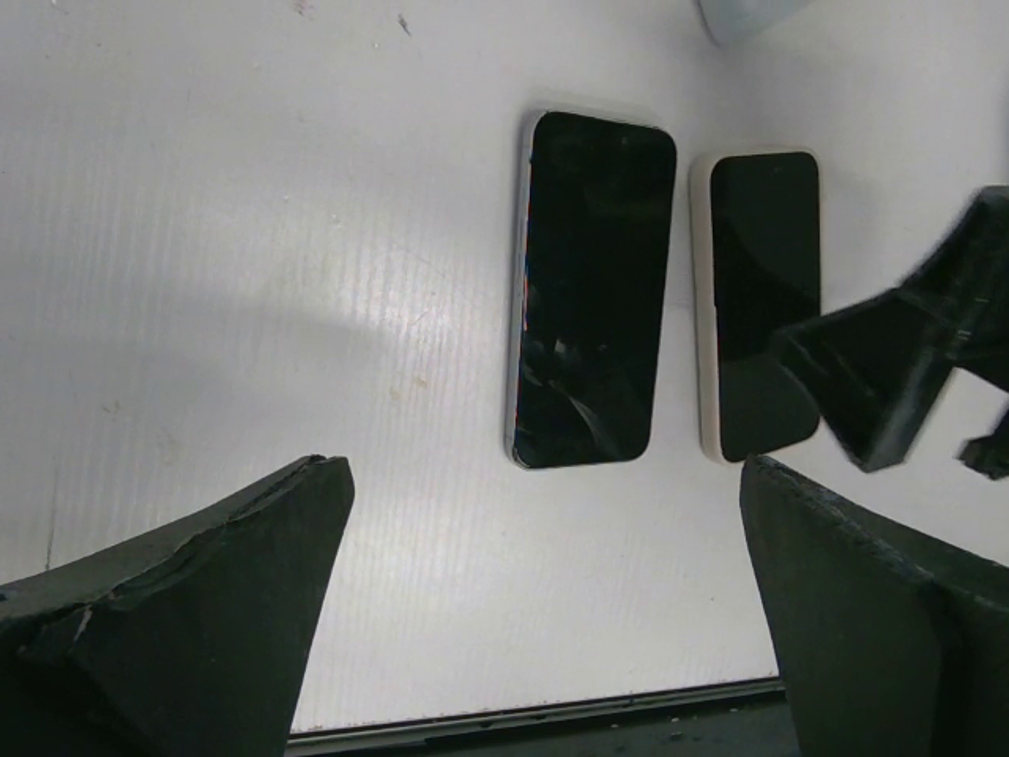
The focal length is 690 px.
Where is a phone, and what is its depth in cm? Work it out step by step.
Location: (599, 164)
Opposite edges: (575, 465), (602, 120)
Size in the image = sqrt((602 - 575)**2 + (465 - 120)**2) = 346 px
True size ~ 14.2 cm
Depth = focal length * true size / size in the image = 690 * 14.2 / 346 = 28.3 cm
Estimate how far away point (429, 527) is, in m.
0.276
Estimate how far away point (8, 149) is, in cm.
19.3
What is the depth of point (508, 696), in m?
0.309
